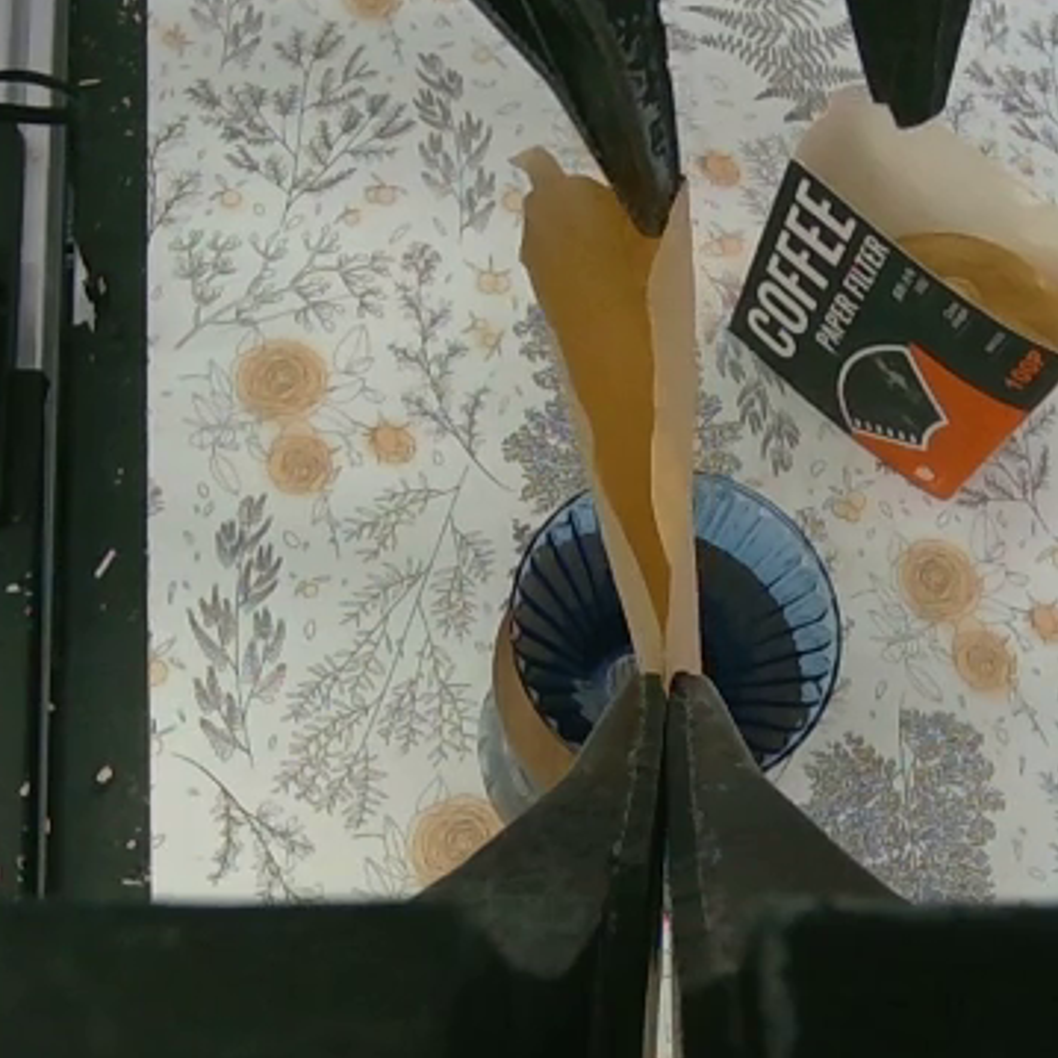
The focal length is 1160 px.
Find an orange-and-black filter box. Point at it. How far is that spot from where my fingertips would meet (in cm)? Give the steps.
Where the fingertips would meet: pixel (660, 708), depth ≈ 14.9 cm
Orange-and-black filter box: pixel (915, 293), depth ≈ 43.4 cm
Ahead = object depth - fingertip depth = 43.4 - 14.9 = 28.5 cm
Right of the fingertips ≈ 9.2 cm
Down from the fingertips ≈ -11.9 cm
Distance = √(ahead² + right² + down²) = √(28.5² + 9.2² + (-11.9)²) = 32.2 cm
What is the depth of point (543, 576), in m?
0.34
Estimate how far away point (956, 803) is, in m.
0.49
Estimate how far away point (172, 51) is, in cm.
54.9
